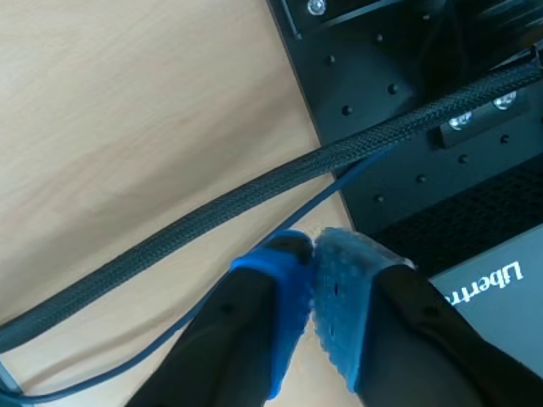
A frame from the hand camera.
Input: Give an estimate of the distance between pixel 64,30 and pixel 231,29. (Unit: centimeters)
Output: Roughly 8.9 centimeters in a straight line.
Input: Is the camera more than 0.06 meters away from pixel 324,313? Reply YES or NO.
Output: YES.
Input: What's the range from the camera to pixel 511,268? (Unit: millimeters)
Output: Roughly 289 millimeters from the viewpoint.
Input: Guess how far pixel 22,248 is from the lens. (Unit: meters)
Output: The depth is 0.311 meters.
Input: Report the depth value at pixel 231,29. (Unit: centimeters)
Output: 30.1 centimeters, roughly.
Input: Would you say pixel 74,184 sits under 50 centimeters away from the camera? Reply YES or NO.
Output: YES.
